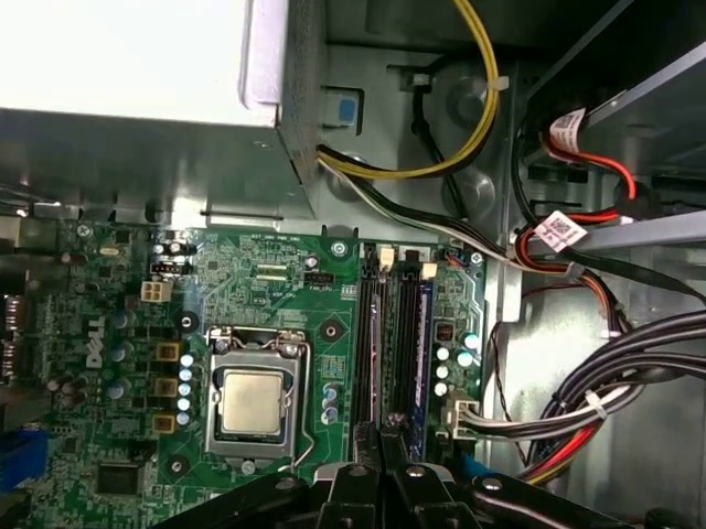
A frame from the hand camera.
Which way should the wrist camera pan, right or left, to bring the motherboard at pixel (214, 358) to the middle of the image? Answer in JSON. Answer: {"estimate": "left"}
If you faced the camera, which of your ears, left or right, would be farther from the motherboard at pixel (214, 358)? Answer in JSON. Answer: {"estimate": "left"}
